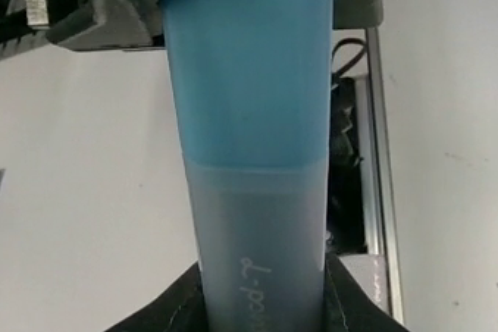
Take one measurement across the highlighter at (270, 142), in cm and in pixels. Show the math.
Real size ≈ 2.4 cm
Edges: (181, 142), (328, 142)
Apparent size = 328 − 181 = 147 px
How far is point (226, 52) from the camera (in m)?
0.08
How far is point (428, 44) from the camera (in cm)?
61.2
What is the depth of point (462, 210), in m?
0.52
